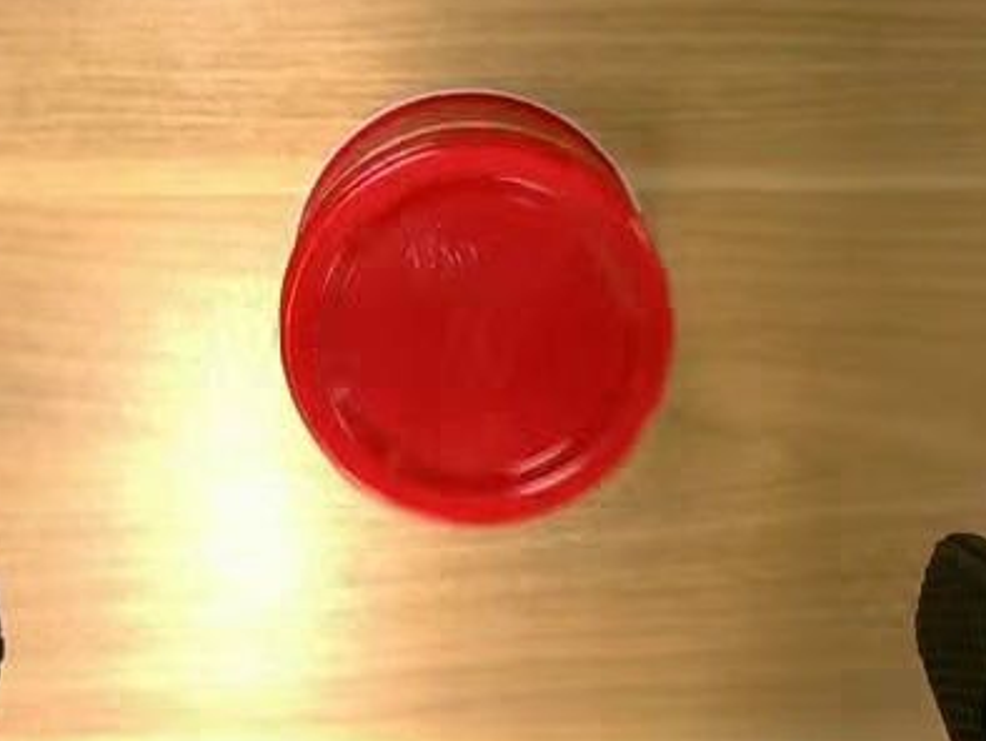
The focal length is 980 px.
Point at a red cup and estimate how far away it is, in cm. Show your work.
Position in the image: (476, 319)
Endpoints: (281, 307), (669, 307)
Apparent size = 669 - 281 = 388 px
True size ≈ 6.1 cm
Distance = focal length * true size / apparent size = 980 * 6.1 / 388 = 15.4 cm
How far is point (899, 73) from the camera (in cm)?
25.9
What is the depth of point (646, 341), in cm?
15.4
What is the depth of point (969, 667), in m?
0.073
